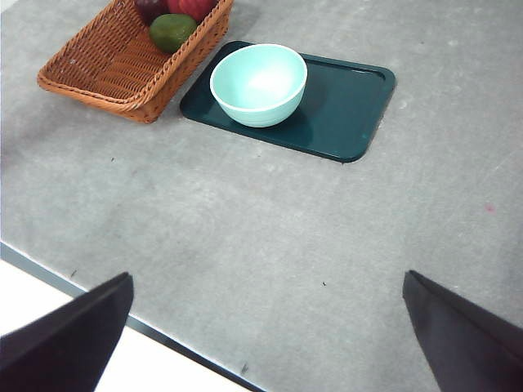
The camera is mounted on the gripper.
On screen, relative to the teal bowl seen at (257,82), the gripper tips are lower.
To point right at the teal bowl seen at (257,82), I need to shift 1.5 centimeters left and 3.4 centimeters up.
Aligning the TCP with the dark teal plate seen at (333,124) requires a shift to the right.
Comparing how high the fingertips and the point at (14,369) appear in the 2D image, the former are higher.
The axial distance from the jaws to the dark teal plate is 36.2 centimeters.
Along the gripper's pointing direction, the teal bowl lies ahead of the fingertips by 42.0 centimeters.
